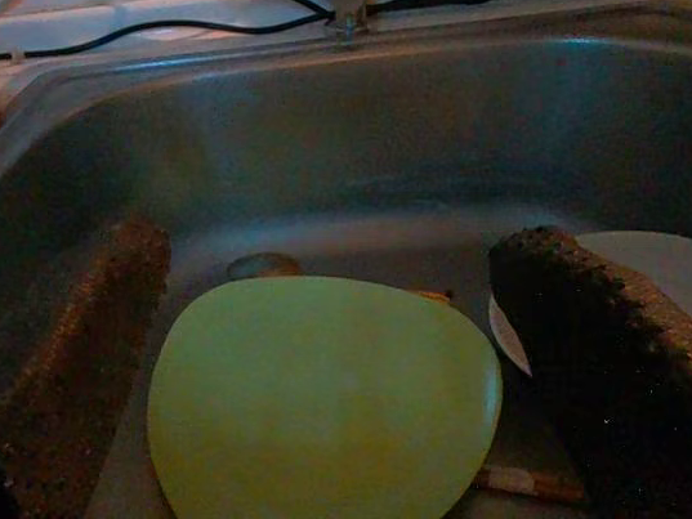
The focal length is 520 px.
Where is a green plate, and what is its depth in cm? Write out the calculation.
Position in the image: (321, 410)
Edge pixels: (148, 397), (501, 397)
Size in the image = 501 - 148 = 353 px
True size ≈ 22.1 cm
Distance from the camera = focal length * true size / size in the image = 520 * 22.1 / 353 = 32.6 cm
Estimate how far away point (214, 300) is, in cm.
39.5
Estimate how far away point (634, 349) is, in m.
0.065
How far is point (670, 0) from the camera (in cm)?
41.5
